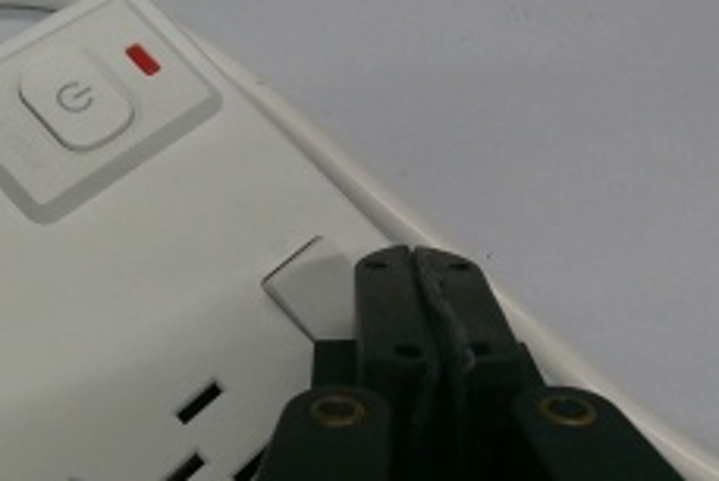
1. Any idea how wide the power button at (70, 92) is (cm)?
1.2 centimetres.
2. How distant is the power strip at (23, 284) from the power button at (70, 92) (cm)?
3.4 centimetres.
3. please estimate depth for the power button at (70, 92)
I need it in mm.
114 millimetres.
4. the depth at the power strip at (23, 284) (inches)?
4.1 inches.
